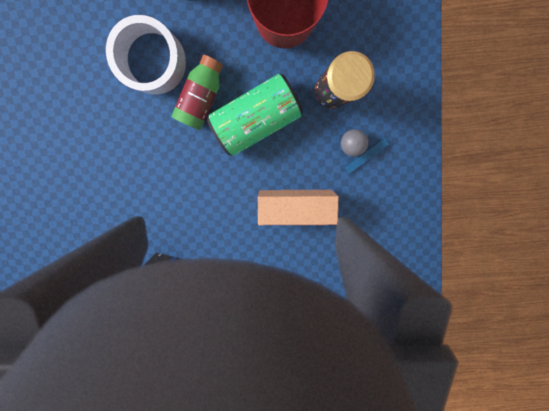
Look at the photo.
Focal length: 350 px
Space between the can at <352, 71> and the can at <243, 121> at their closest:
0.030 metres
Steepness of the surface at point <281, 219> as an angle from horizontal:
0°
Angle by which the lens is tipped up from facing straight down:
11°
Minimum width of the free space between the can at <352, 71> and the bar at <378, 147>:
0.078 metres
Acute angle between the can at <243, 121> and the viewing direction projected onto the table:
62°
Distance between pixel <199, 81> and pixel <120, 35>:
0.119 metres
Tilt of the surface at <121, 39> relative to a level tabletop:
90°
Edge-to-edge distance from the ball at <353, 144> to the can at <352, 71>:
0.037 metres
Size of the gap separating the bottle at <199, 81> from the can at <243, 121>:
0.005 metres
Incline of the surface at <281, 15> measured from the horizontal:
0°
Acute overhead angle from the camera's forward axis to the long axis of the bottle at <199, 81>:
27°
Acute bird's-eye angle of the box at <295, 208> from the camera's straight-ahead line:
89°
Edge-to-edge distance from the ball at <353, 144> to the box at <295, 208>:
0.058 metres
